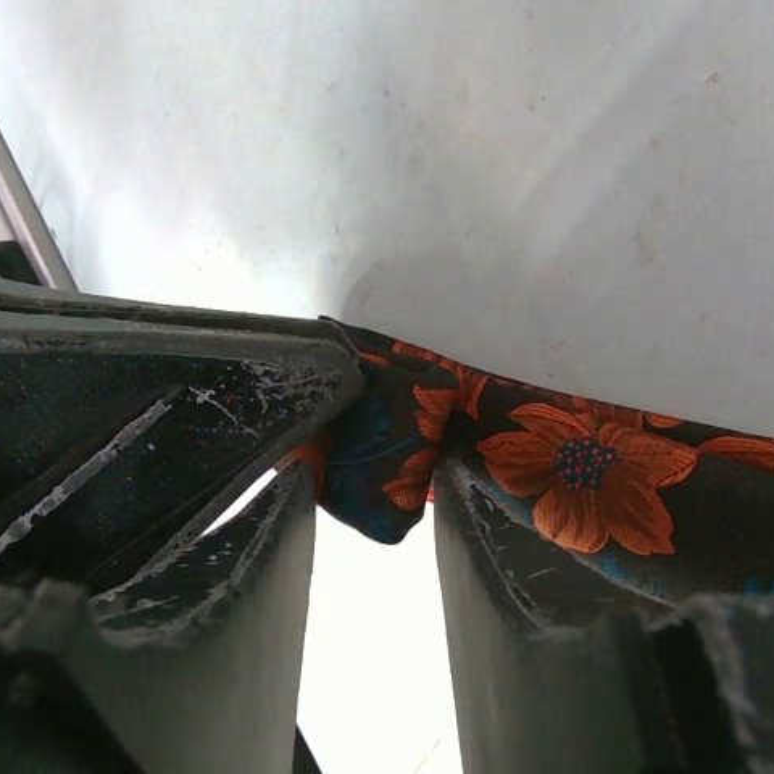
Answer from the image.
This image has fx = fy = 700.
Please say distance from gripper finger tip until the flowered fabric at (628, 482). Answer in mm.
about 53 millimeters

